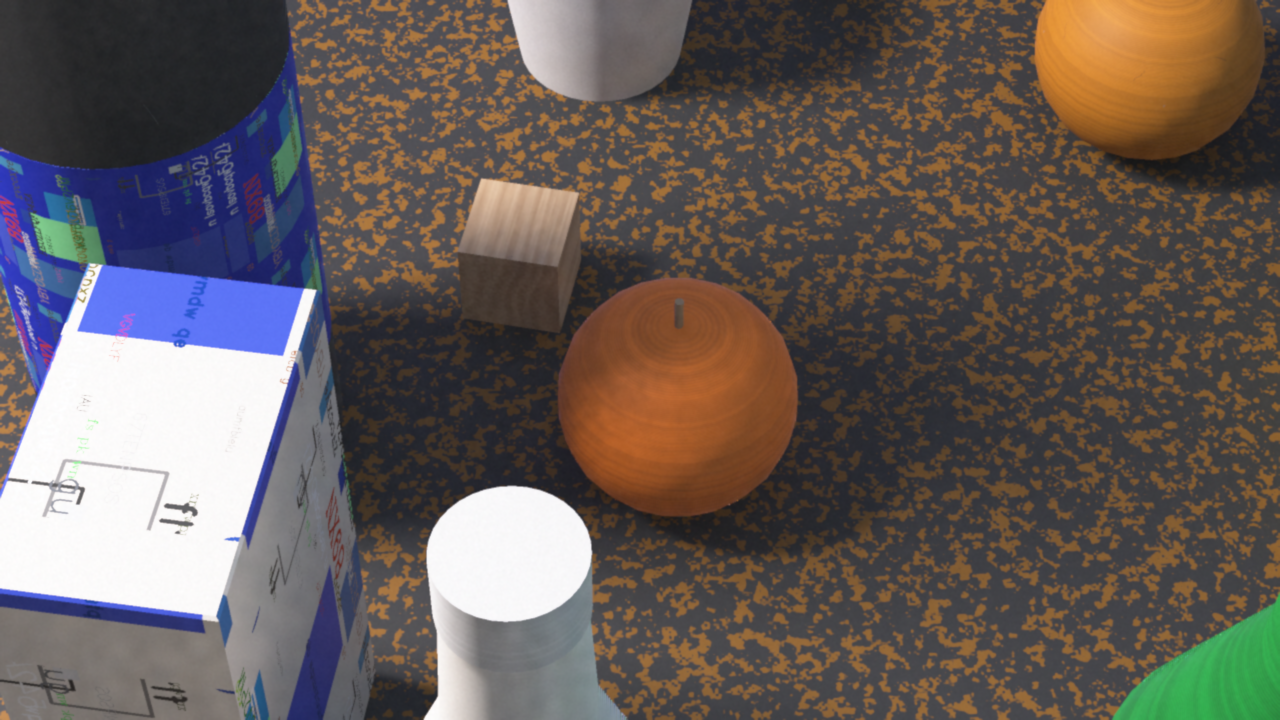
- the surface at (482,281) vs the surface at (119,638) nearer camera: surface at (119,638)
- depth at the surface at (191,84) (cm): 62.9
- the surface at (386,135) camera depth (cm): 86.4
- range to the cube at (520,255) (cm): 78.8
